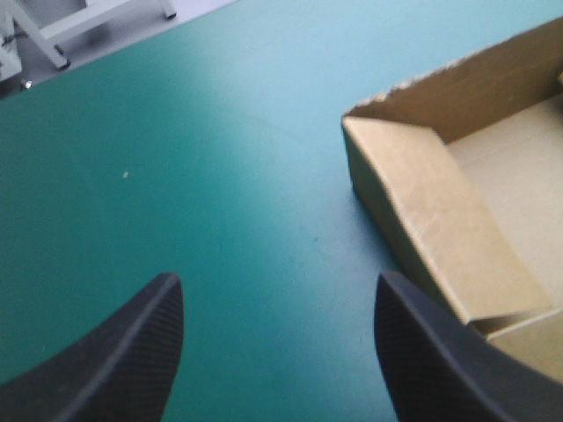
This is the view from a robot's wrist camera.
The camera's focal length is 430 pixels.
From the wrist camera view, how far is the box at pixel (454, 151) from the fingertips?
36.1 cm
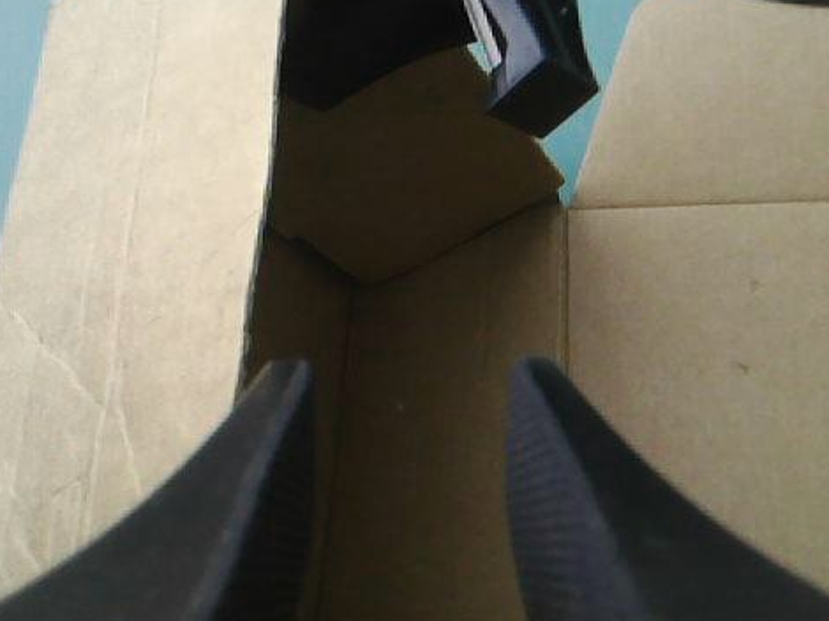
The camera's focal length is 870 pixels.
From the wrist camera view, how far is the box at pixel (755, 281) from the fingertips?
24.7 cm
